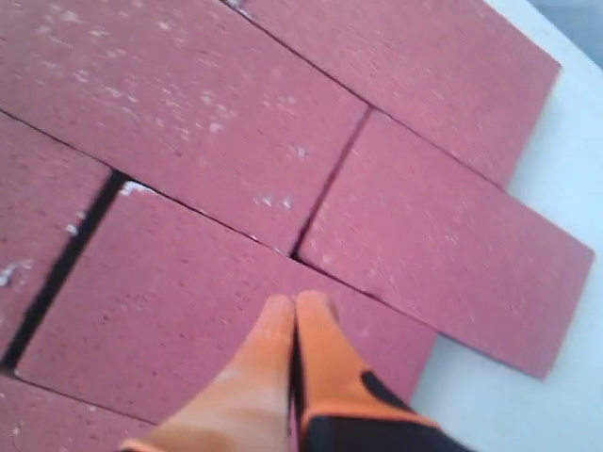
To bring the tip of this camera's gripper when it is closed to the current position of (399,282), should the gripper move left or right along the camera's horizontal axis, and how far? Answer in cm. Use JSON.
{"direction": "right", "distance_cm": 6.6}

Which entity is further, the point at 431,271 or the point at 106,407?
the point at 431,271

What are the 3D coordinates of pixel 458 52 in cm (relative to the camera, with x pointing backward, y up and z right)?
(-33.0, 10.9, 11.1)

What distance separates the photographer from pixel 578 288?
37.0cm

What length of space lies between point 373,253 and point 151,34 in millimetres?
187

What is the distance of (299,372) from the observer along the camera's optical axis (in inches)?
3.91

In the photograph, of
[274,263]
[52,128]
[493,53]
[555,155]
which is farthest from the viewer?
[555,155]

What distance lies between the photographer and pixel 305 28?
0.960 feet

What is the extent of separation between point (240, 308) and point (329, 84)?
15.1cm

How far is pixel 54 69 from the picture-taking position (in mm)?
244

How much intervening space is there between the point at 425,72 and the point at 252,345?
0.908ft

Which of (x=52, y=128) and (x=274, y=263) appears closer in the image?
(x=52, y=128)

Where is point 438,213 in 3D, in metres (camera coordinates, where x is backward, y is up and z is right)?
(-0.319, -0.005, 0.095)

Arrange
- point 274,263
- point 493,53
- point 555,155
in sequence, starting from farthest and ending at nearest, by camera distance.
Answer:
point 555,155 > point 493,53 > point 274,263

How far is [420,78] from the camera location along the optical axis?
1.048 ft

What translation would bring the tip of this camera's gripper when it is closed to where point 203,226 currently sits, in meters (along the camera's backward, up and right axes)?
(-0.152, 0.020, -0.056)

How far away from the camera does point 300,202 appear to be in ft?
0.960

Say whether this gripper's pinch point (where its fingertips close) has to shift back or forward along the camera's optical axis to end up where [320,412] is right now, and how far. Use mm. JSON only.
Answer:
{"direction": "back", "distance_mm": 52}

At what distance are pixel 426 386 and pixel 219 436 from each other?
0.360 metres

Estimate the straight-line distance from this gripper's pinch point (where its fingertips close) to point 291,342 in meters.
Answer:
0.028

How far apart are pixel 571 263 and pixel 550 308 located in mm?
40

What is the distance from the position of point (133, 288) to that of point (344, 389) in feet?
0.688

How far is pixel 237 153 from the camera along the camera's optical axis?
278 mm

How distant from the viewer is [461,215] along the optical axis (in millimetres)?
327

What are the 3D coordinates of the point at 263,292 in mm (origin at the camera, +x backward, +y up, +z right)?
(-284, -53, -23)

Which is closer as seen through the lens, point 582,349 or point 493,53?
point 493,53

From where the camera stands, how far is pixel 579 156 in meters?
0.437
